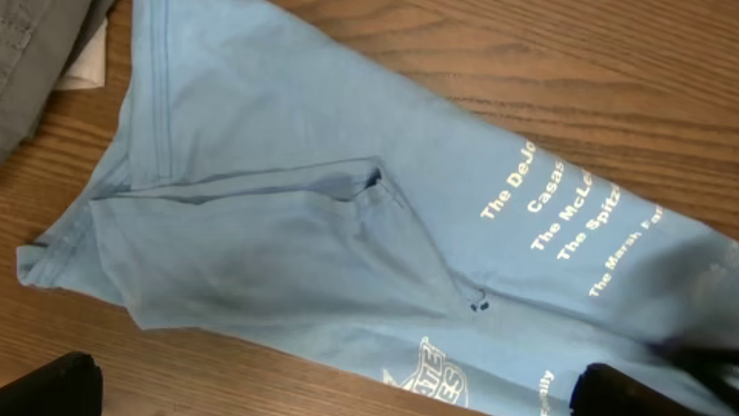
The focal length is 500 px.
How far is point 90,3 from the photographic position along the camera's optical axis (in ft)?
0.779

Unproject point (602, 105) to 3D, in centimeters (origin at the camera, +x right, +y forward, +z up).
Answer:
(14.7, 32.3, 6.5)

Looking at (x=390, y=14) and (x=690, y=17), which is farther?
(x=690, y=17)

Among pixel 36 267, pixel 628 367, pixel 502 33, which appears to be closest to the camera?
pixel 36 267

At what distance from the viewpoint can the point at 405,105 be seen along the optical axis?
30.3cm

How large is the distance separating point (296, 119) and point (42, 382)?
0.778 ft

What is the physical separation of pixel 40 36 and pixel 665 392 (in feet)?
1.382

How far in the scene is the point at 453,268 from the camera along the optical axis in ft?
1.020

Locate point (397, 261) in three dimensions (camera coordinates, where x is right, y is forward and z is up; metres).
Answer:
(0.017, 0.302, -0.032)

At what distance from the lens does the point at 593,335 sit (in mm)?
331

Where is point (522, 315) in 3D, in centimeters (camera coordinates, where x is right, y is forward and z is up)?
(9.5, 31.7, -6.6)

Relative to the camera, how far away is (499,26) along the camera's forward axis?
0.309 metres

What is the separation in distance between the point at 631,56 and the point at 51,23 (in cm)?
32.9

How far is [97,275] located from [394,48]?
8.81 inches

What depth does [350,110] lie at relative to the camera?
30.1 cm

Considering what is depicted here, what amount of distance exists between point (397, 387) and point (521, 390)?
8.0 centimetres

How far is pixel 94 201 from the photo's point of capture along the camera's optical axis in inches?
10.86

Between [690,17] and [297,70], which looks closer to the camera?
[297,70]

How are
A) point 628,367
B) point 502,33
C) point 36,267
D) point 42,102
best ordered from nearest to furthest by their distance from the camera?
point 42,102, point 36,267, point 502,33, point 628,367

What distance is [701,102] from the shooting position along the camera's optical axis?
0.331 meters

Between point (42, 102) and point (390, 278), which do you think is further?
point (390, 278)

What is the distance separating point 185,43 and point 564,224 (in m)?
0.247

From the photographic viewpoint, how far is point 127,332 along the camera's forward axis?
300 millimetres
